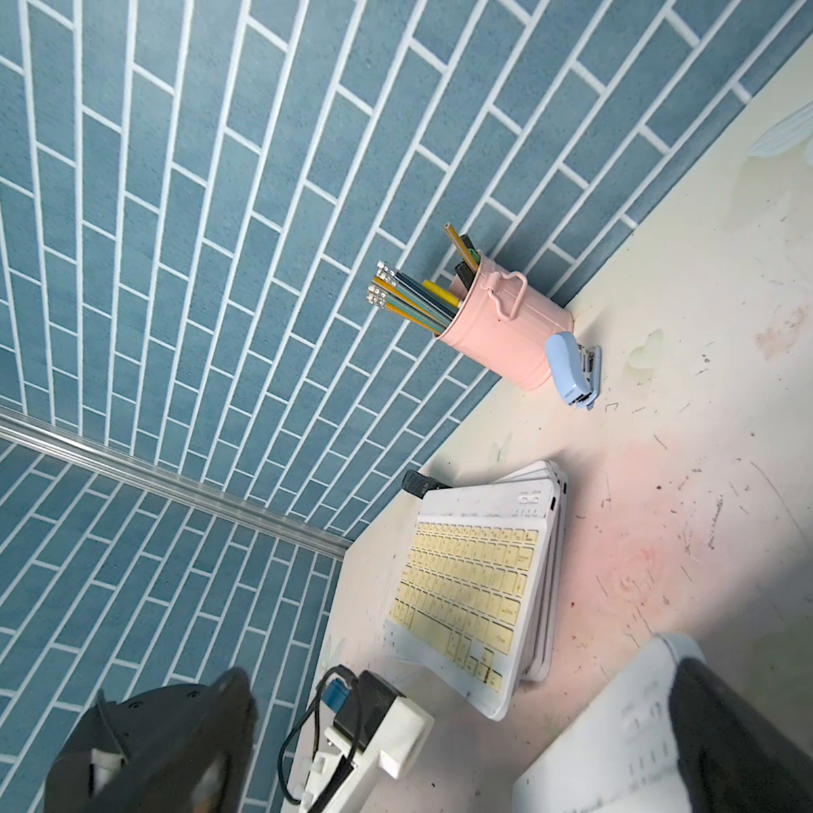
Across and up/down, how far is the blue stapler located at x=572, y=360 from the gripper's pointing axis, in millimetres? Right by 100 mm and down by 40 mm.
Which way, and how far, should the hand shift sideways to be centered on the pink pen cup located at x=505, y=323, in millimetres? Right by 50 mm.
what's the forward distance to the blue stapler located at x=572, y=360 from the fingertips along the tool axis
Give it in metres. Approximately 0.300 m.
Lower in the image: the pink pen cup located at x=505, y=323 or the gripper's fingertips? The gripper's fingertips.
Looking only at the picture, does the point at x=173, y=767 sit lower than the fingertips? Yes.
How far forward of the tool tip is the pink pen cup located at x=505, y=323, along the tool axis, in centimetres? Approximately 36.9 cm.
